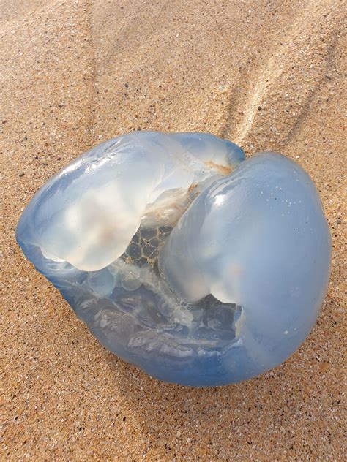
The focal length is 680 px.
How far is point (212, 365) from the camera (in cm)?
60.6
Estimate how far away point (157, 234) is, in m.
0.702
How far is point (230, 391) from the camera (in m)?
0.700
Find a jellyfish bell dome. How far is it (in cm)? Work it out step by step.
Location: (185, 252)
Edge pixels: (27, 206), (323, 296)
Size in the image = sqrt((323 - 27)^2 + (296 - 206)^2) = 309 px
True size ≈ 28.0 cm
Distance from the camera = focal length * true size / size in the image = 680 * 28.0 / 309 = 61.6 cm
